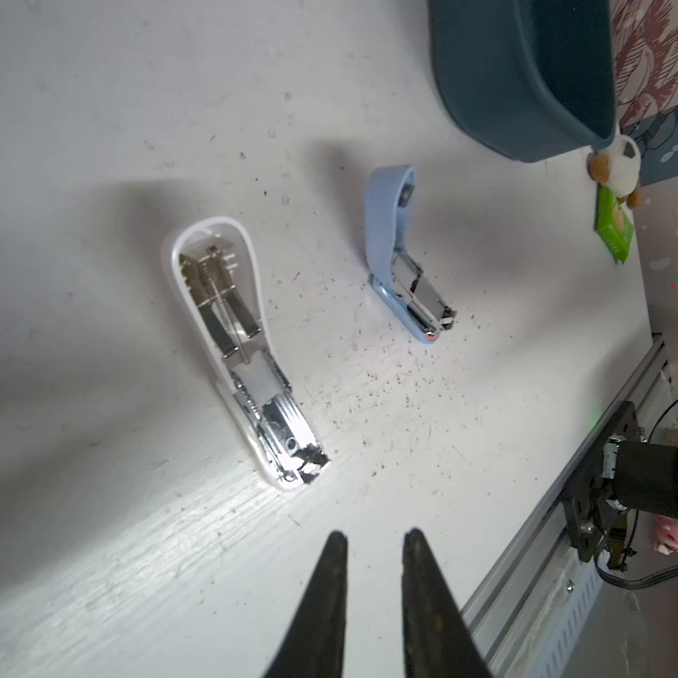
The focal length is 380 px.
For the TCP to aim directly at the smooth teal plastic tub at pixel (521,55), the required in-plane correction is 8.4 cm right and 12.0 cm up.
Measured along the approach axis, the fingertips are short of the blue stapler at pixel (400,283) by 12.9 cm.
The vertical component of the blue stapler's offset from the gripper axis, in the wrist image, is 1.8 cm up.
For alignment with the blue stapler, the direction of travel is right.
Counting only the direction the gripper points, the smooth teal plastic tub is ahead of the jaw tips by 18.7 cm.
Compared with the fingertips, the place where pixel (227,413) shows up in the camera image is higher.
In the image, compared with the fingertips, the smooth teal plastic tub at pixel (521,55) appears higher.
